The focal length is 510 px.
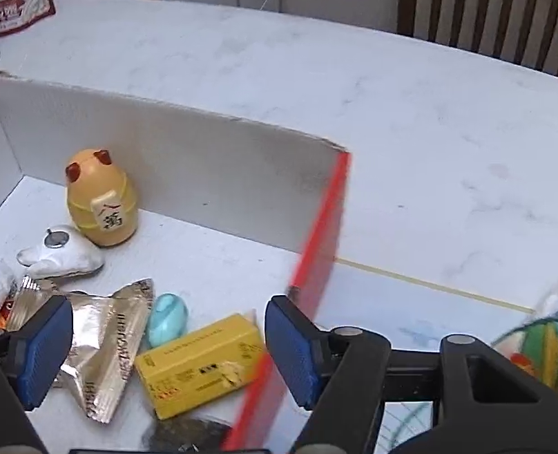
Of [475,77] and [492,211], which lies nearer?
[492,211]

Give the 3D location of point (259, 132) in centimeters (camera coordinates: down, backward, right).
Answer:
(-5.3, -29.0, -1.1)

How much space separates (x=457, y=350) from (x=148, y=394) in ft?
0.697

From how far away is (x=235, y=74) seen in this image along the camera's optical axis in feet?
1.619

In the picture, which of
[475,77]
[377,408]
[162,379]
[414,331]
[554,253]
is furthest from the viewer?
[475,77]

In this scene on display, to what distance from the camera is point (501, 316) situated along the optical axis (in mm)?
332

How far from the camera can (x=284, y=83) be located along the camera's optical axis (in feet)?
1.586

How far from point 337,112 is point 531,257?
212mm

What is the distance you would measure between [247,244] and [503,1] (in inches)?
35.99

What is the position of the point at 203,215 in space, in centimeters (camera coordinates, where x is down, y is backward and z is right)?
(-0.8, -36.4, -5.3)

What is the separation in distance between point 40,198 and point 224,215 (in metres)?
0.160

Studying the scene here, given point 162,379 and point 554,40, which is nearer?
point 162,379

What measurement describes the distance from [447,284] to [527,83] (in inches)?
10.79

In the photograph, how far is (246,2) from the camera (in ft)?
3.135

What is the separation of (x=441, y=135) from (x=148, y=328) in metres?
0.298

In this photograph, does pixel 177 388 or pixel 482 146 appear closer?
pixel 177 388

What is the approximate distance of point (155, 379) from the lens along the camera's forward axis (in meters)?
0.259

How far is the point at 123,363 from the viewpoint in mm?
282

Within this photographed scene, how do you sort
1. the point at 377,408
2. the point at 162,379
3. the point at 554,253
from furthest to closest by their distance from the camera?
the point at 554,253 > the point at 162,379 > the point at 377,408

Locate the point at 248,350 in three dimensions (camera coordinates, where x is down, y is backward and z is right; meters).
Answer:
(0.068, -0.280, -0.015)

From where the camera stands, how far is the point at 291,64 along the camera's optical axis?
502 mm

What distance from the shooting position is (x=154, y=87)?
482mm

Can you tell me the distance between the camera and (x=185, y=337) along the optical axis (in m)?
0.289
